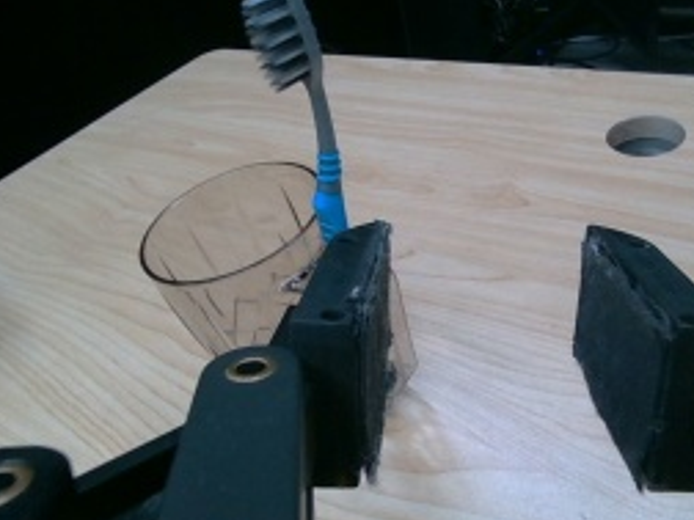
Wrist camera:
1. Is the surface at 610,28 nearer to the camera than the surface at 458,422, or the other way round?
the surface at 458,422
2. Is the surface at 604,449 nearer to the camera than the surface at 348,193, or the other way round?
the surface at 604,449
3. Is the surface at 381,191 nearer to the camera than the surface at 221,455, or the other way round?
the surface at 221,455
